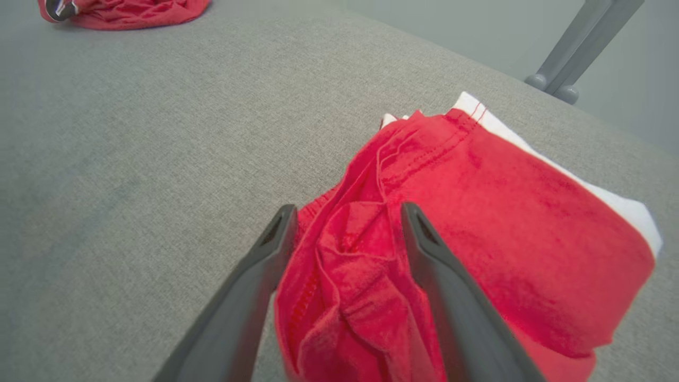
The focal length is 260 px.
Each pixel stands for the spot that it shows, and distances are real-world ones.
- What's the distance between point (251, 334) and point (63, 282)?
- About 0.164 m
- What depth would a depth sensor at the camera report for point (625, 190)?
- About 0.191 m
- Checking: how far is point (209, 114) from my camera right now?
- About 0.209 m
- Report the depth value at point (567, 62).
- About 0.450 m
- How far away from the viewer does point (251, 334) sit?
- About 0.064 m
